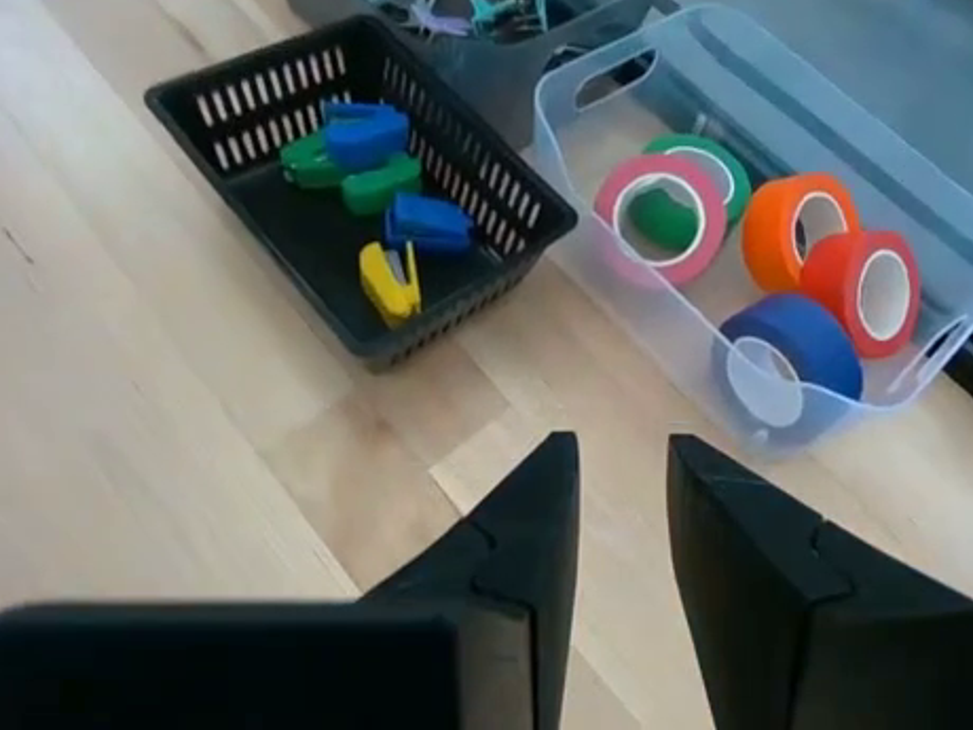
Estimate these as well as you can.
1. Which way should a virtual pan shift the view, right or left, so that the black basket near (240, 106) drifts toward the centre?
left
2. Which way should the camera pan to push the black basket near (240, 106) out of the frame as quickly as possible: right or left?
right
